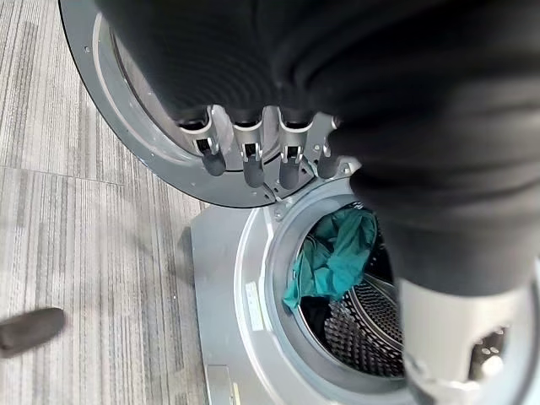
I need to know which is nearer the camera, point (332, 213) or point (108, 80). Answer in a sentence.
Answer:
The closer one is point (108, 80).
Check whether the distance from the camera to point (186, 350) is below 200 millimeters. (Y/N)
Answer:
N
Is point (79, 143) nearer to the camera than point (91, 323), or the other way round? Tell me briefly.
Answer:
Point (91, 323), I think.
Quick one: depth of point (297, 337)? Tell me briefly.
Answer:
Somewhere near 455 millimeters.
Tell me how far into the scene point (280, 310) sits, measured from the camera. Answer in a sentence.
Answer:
I'd estimate 482 millimeters.
